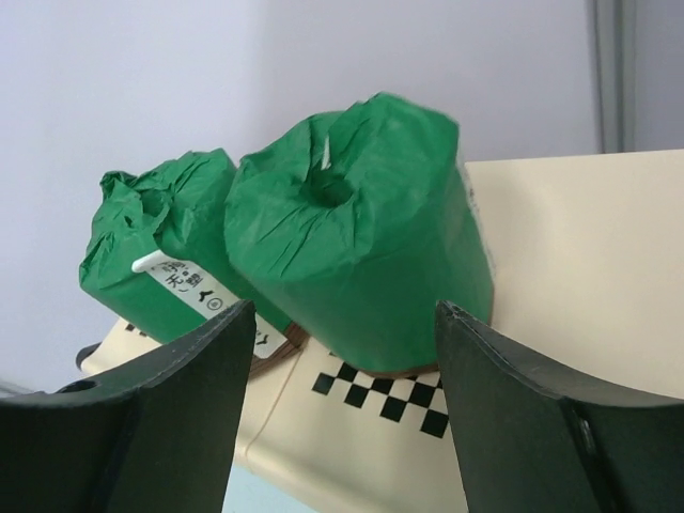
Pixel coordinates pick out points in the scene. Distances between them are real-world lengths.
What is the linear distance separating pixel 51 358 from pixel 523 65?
949 millimetres

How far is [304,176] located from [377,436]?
14.1 centimetres

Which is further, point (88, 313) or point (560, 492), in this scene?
point (88, 313)

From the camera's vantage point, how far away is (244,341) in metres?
0.13

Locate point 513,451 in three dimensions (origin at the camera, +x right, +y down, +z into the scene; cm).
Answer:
(3.1, 3.6, 7.8)

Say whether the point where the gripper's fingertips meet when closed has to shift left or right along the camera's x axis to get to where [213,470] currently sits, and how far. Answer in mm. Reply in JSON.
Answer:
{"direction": "left", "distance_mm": 32}

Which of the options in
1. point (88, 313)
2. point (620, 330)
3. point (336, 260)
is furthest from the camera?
point (88, 313)

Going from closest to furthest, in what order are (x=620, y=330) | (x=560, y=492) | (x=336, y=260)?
1. (x=560, y=492)
2. (x=336, y=260)
3. (x=620, y=330)

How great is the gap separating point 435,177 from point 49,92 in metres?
0.46

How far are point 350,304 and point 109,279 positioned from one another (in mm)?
123

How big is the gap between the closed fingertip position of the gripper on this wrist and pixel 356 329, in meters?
0.04

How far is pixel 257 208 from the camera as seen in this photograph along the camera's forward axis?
0.609 feet

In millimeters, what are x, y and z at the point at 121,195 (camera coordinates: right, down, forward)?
(-130, -37, 240)

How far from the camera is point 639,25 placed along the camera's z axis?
41.2cm

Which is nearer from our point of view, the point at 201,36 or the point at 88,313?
the point at 201,36

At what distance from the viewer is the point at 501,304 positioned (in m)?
0.23

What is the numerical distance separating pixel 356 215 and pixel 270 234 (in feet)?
0.13

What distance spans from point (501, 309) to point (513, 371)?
0.525 feet

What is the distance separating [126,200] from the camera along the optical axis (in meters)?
0.23

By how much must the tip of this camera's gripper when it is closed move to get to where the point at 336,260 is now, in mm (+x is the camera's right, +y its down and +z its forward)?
(-3, -17, 4)

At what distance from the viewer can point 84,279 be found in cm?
21.3

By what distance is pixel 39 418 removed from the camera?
4.6 centimetres

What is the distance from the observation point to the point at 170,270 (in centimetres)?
20.0

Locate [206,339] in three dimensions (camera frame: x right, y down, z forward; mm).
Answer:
(-34, 20, 103)

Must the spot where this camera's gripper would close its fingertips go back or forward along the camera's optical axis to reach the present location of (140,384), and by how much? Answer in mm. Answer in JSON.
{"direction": "back", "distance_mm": 75}

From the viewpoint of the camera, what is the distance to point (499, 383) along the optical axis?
85mm

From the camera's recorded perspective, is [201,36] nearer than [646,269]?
No
